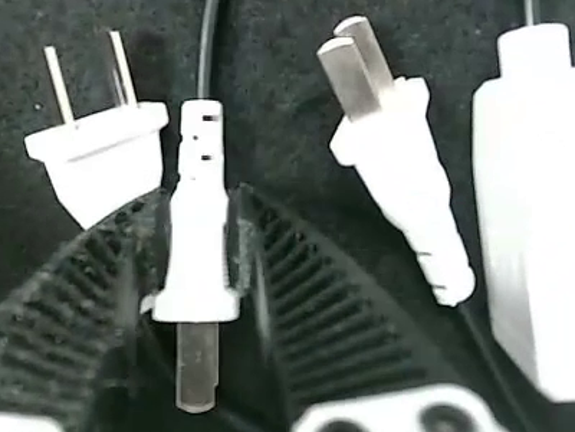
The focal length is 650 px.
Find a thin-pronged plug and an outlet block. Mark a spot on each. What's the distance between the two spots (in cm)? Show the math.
Thin-pronged plug: pixel (91, 149), depth ≈ 11.8 cm
Outlet block: pixel (572, 223), depth ≈ 9.9 cm
Gap across the image ≈ 7.8 cm
Depth gap = 11.8 - 9.9 = 1.9 cm
Distance = sqrt(gap across the image^2 + depth gap^2) = sqrt(7.8^2 + 1.9^2) = 8.0 cm
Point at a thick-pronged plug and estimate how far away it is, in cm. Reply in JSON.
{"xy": [403, 167], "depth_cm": 11.2}
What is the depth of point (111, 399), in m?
0.090
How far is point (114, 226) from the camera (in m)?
0.115
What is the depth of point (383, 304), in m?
0.098
